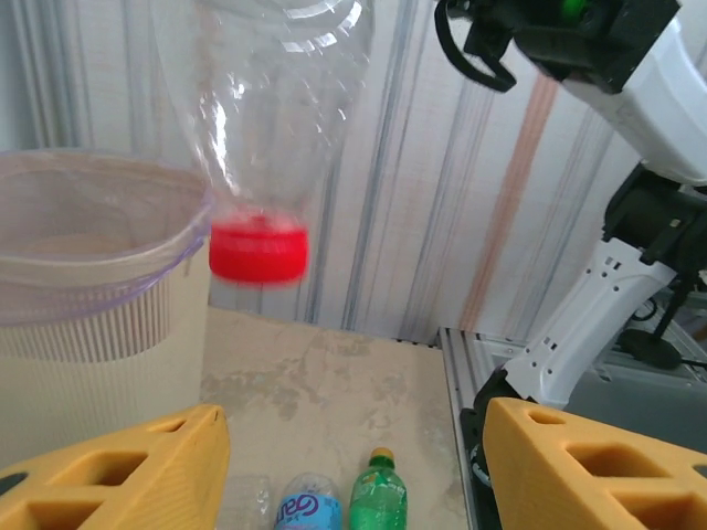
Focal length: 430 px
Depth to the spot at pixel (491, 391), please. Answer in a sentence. The depth of the spot at pixel (491, 391) is 504 millimetres.
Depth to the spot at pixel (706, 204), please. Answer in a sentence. The depth of the spot at pixel (706, 204) is 378 millimetres.
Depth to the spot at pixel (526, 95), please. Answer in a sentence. The depth of the spot at pixel (526, 95) is 644 millimetres.
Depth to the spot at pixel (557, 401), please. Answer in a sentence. The depth of the spot at pixel (557, 401) is 460 millimetres.
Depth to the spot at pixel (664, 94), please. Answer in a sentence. The depth of the spot at pixel (664, 94) is 304 millimetres.
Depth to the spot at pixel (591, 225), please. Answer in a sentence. The depth of the spot at pixel (591, 225) is 725 millimetres.
